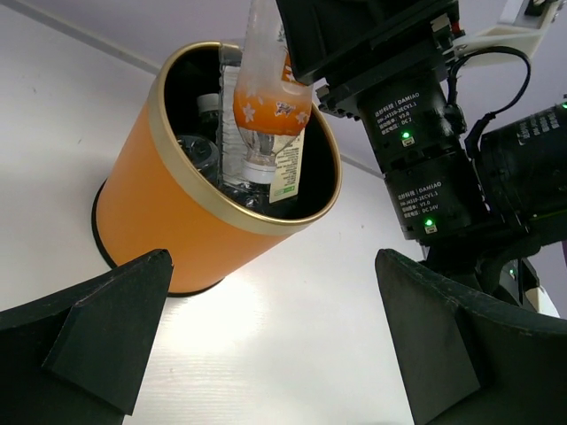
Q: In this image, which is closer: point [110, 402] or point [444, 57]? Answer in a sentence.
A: The closer one is point [110, 402].
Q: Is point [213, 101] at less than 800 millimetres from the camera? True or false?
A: True.
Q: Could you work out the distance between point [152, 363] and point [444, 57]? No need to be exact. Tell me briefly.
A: ~460 millimetres
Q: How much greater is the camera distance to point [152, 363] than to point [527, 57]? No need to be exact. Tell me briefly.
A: by 232 millimetres
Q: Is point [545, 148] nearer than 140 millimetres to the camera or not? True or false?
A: False.
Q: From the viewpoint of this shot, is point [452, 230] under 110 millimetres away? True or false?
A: False.
